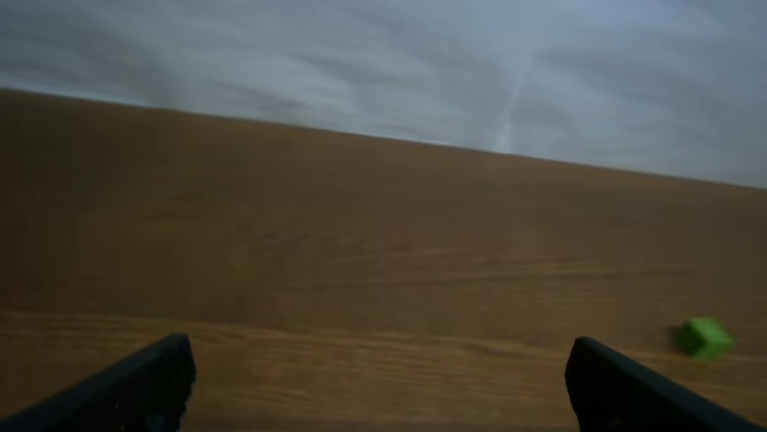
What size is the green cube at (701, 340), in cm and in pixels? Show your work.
Actual span ≈ 3.9 cm
Endpoints: (688, 354), (718, 324)
Apparent span = sqrt((718 - 688)^2 + (354 - 324)^2) = 42 px
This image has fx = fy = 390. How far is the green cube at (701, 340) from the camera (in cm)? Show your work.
Depth = focal length * actual span / apparent span = 390 * 3.9 / 42 = 36.2 cm
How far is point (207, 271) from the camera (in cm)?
35.4
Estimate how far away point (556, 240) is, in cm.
48.1
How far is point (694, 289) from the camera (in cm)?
44.0
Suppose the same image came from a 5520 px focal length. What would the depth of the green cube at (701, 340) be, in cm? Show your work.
Depth = focal length * actual span / apparent span = 5520 * 3.9 / 42 = 512.6 cm
